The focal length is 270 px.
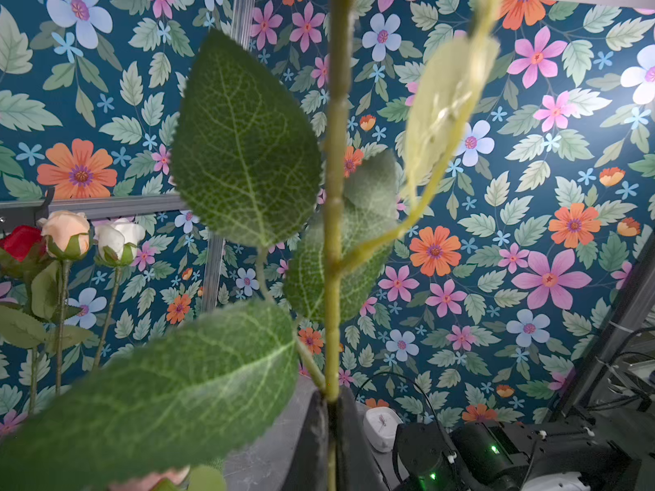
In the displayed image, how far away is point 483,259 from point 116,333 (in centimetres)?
89.9

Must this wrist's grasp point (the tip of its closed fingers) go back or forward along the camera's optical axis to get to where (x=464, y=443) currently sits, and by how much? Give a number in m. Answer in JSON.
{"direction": "forward", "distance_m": 0.285}

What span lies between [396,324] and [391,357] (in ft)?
0.329

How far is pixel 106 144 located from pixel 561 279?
0.976 m

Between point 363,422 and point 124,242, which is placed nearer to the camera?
point 124,242

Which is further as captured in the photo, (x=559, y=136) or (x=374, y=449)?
(x=374, y=449)

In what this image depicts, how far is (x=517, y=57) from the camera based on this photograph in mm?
534

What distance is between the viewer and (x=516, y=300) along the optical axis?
63.1 cm

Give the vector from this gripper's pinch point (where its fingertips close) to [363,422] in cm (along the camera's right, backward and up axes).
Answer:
(9.2, -61.9, -38.5)

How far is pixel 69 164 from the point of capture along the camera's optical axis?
1.622ft

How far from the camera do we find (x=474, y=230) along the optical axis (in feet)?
2.072

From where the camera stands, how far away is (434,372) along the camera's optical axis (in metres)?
0.741

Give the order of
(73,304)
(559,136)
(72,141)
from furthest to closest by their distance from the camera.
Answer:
(73,304) → (559,136) → (72,141)

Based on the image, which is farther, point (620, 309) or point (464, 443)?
point (620, 309)

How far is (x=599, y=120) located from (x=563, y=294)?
0.341 m

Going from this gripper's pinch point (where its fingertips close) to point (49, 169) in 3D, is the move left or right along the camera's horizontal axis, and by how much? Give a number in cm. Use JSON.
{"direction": "left", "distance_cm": 46.4}

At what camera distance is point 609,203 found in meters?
0.532

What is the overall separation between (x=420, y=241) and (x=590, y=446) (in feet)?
1.446

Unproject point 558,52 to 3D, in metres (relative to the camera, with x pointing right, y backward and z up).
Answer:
(0.445, -0.511, 0.348)

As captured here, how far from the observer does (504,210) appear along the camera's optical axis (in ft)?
1.969

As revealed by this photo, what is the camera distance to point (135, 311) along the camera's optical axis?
28.29 inches

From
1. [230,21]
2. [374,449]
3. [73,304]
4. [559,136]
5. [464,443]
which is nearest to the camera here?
[464,443]

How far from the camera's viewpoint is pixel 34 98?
428 mm

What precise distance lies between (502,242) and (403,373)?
42.9 centimetres

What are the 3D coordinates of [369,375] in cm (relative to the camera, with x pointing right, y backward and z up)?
(12.8, -81.8, -36.7)

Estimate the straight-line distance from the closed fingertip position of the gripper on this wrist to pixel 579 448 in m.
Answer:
0.520

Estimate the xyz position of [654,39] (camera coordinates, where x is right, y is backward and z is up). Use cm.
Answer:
(57.8, -46.3, 34.0)
